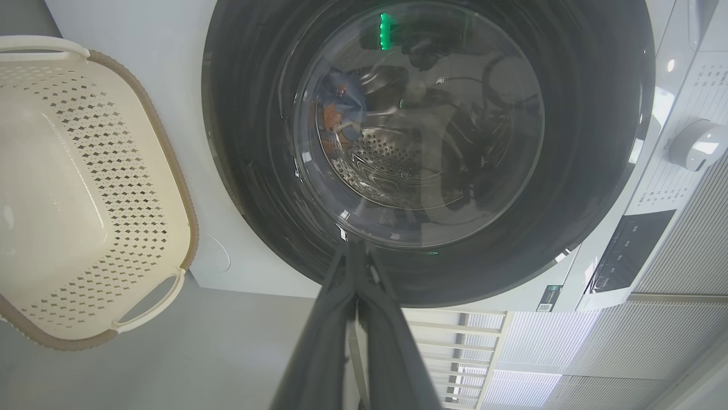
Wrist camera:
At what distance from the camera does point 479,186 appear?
Close to 0.369 meters.
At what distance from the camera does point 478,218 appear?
Close to 0.364 meters.
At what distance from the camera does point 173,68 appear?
Close to 0.327 meters.
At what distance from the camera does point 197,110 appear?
Close to 0.351 meters.
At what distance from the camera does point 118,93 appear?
Close to 0.319 meters.
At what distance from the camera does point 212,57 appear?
Close to 0.286 meters.
